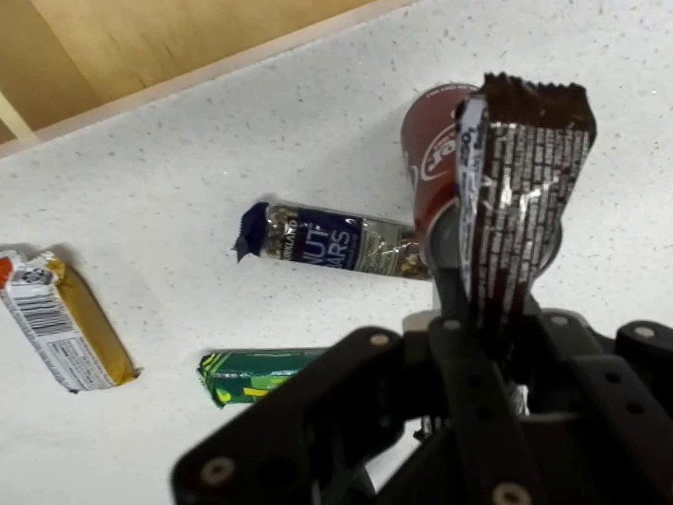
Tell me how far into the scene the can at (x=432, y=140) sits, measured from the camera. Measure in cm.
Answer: The distance from the camera to the can at (x=432, y=140) is 22.5 cm.
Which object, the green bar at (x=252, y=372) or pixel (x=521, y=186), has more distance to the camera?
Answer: Comparing pixel (x=521, y=186) and the green bar at (x=252, y=372), the more distant object is the green bar at (x=252, y=372).
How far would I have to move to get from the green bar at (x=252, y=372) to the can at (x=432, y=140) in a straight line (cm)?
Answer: The real-world distance between the green bar at (x=252, y=372) and the can at (x=432, y=140) is approximately 22.3 cm.
